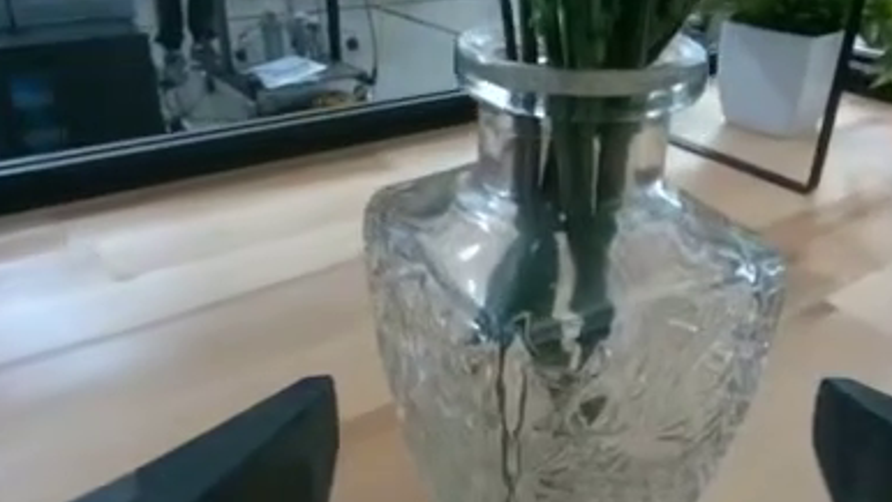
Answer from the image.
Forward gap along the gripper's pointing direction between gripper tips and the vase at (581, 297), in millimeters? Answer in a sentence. Along where the gripper points, the separation between its tips and the vase at (581, 297) is 20 millimeters.
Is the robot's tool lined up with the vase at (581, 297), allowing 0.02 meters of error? Yes
